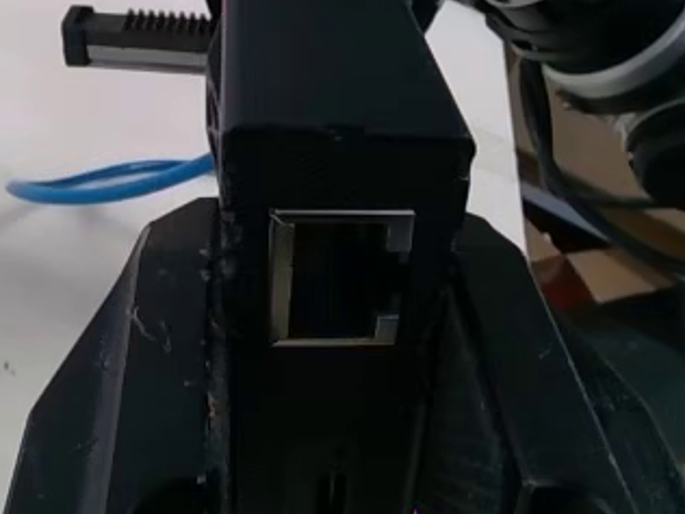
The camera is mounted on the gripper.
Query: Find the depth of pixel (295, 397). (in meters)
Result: The camera is 0.080 m from pixel (295, 397).
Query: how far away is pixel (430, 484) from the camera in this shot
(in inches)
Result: 3.3 in or so.
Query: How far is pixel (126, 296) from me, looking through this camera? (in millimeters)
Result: That's 75 mm.
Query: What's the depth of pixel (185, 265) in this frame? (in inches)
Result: Around 3.1 in.
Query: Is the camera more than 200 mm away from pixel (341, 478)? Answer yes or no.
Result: No
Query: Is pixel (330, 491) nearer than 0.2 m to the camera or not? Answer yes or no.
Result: Yes
